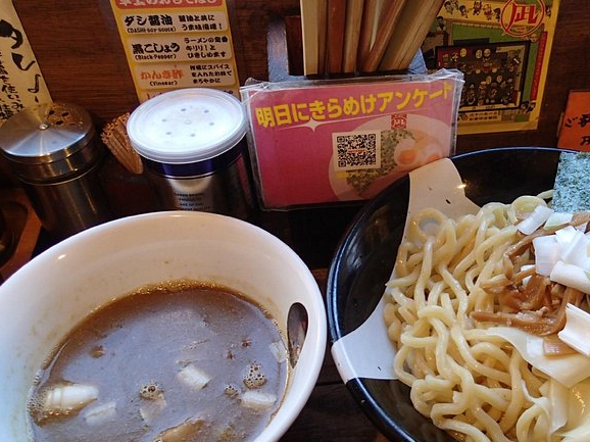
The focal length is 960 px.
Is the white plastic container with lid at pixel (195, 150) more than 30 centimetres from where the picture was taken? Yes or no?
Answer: yes
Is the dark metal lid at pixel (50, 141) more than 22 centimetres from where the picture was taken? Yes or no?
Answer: yes
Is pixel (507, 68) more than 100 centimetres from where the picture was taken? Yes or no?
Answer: no
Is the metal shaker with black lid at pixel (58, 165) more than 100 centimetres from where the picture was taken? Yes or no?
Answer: no
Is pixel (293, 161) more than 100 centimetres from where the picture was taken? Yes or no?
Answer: no
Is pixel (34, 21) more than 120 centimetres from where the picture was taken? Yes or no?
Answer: no
